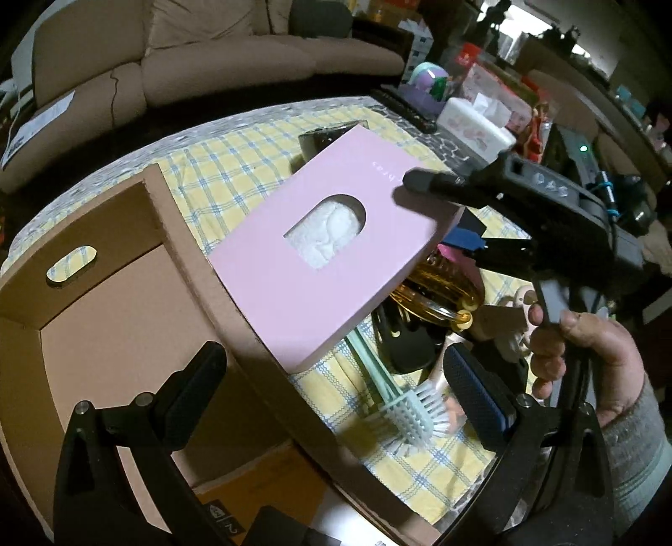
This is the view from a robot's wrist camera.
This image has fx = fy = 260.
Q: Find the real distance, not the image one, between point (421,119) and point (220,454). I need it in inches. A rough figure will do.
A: A string stretched from point (421,119) to point (220,454) would measure 25 inches.
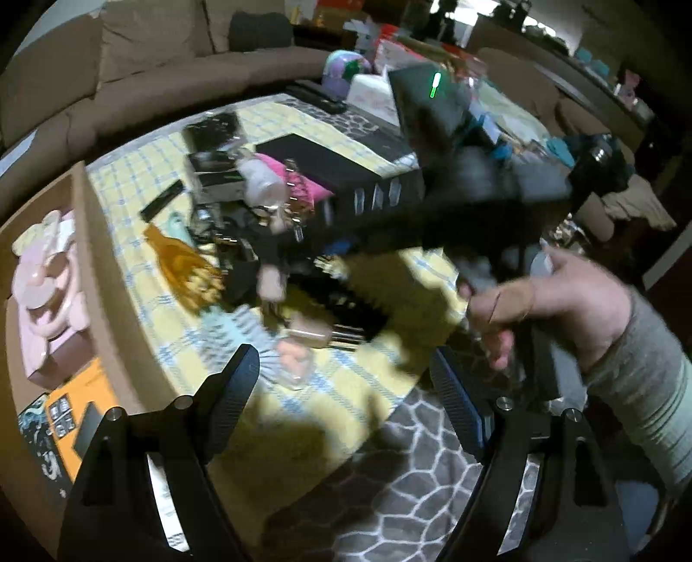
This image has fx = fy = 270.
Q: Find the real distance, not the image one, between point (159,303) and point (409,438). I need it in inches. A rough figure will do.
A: A string stretched from point (159,303) to point (409,438) would measure 10 inches.
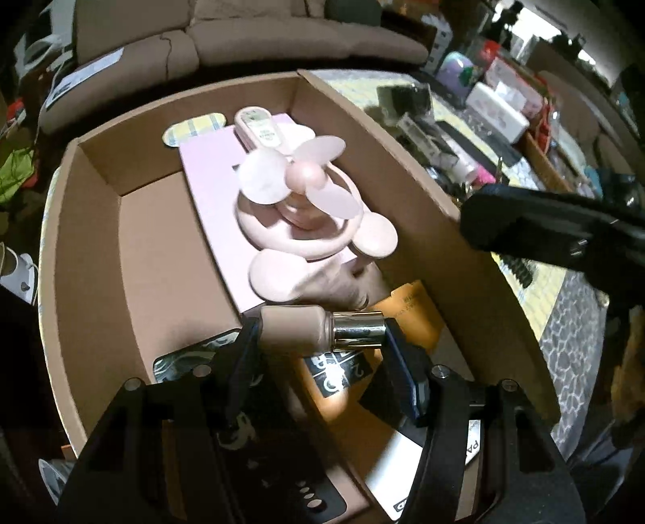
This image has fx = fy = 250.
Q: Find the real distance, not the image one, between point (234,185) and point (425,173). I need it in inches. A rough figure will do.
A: A string stretched from point (234,185) to point (425,173) would measure 5 inches.
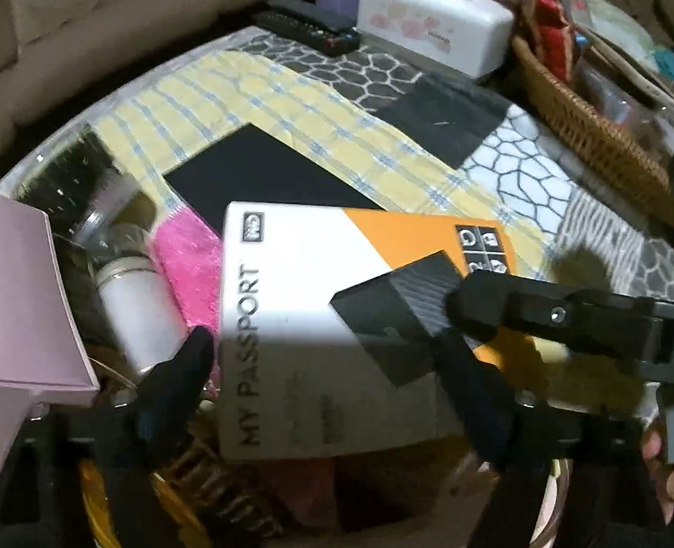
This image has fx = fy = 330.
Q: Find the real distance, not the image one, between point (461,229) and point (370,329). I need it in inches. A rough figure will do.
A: A string stretched from point (461,229) to point (370,329) would measure 3 inches.
